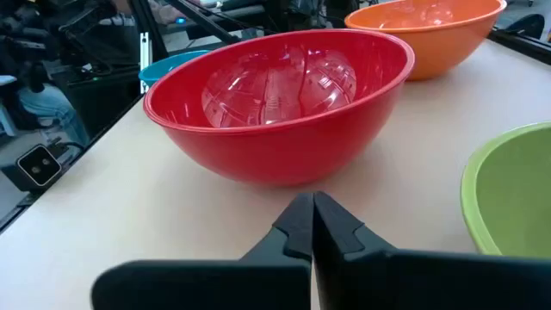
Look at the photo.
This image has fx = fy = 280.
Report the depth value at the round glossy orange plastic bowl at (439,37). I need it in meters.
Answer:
~0.360 m.
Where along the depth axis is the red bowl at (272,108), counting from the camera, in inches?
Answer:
~14.0 in.
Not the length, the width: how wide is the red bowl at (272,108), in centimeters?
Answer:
~17.9 cm.
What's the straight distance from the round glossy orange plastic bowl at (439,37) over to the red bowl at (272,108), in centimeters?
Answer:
~23.6 cm.
